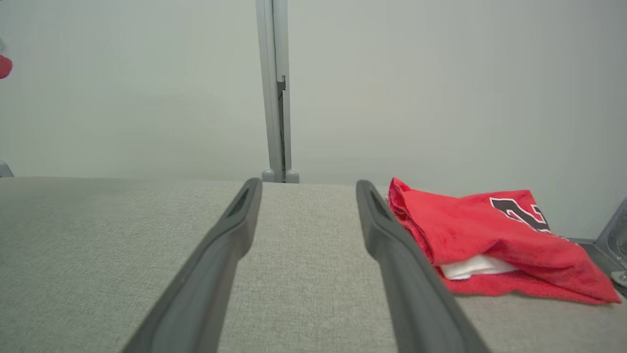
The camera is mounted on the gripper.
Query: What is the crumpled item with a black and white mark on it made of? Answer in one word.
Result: Fabric
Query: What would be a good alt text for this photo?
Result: A robot gripper points across a grey textured surface toward a crumpled red cloth near a pale wall.
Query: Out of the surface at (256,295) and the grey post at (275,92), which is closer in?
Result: the surface at (256,295)
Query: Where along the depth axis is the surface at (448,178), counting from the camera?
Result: 66.7 cm
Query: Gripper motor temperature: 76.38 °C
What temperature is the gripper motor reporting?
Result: 76.38 °C
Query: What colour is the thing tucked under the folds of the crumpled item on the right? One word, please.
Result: White
